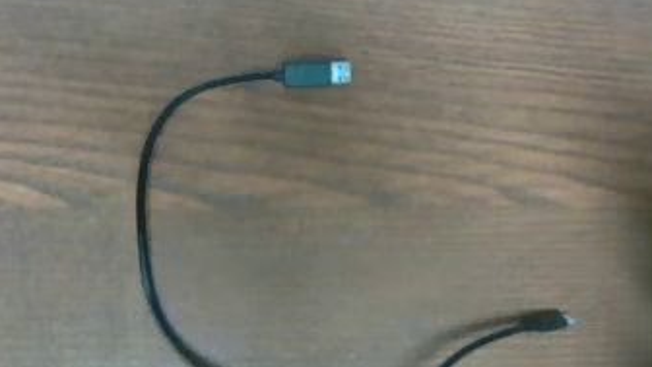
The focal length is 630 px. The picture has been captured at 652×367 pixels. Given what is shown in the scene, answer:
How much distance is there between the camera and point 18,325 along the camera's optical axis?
12.62 inches

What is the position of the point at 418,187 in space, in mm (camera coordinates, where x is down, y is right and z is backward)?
(2, 54, -363)

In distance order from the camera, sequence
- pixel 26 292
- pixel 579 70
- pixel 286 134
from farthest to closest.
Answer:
pixel 579 70 → pixel 286 134 → pixel 26 292

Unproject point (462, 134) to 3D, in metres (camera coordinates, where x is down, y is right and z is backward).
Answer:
(-0.029, 0.082, -0.376)

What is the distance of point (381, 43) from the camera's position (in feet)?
1.276

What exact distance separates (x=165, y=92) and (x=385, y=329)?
0.179 metres

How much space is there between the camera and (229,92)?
0.369m

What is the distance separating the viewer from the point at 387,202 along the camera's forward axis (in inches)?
14.12

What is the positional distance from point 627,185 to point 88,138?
12.44 inches

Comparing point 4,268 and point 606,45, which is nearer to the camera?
point 4,268

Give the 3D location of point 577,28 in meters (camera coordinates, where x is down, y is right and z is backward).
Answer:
(-0.101, 0.164, -0.407)

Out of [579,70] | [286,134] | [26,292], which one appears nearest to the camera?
[26,292]

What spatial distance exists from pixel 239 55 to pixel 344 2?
0.073m

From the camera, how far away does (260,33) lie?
0.382 m

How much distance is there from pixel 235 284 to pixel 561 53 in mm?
250

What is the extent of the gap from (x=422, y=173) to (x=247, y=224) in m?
0.104

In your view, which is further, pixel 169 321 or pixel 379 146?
pixel 379 146

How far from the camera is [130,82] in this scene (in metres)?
0.365

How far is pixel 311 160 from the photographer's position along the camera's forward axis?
36.2cm

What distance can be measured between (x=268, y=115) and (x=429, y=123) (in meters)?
0.094

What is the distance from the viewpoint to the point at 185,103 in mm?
365

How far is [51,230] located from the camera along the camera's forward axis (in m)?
0.336

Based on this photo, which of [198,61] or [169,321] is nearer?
[169,321]
